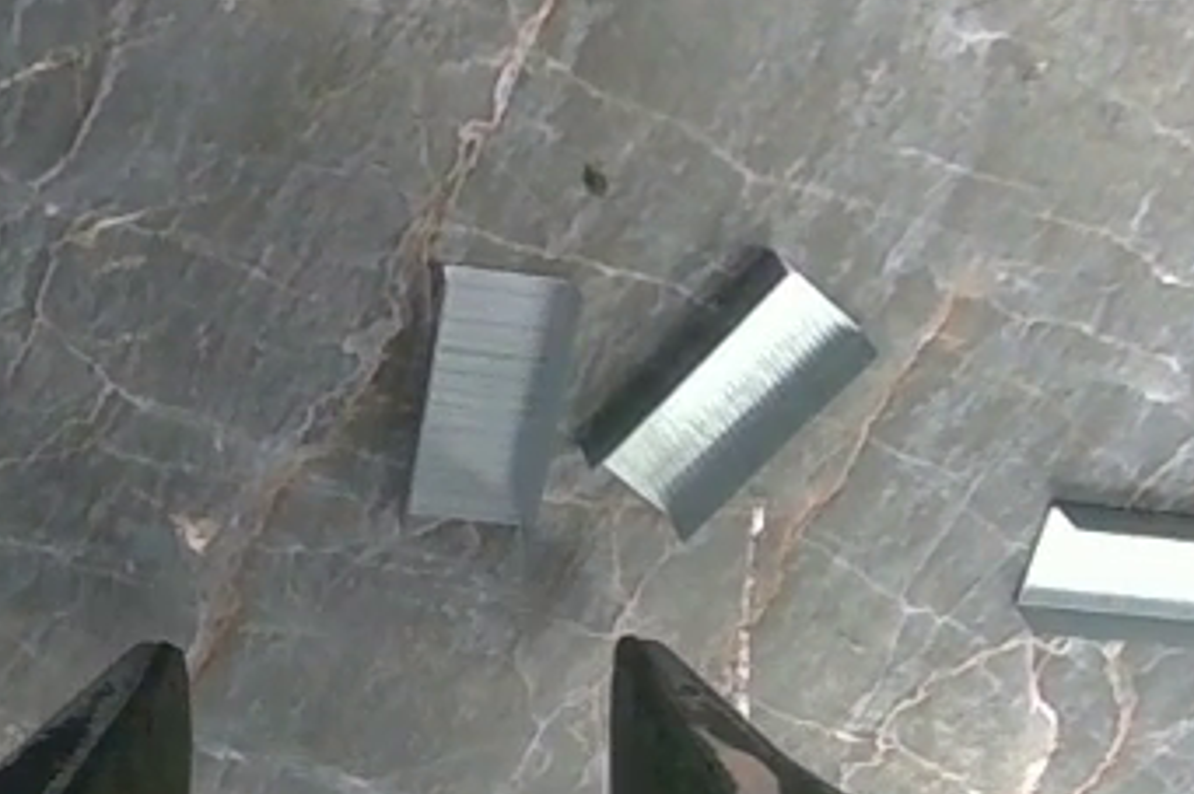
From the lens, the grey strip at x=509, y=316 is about fourteen centimetres away.
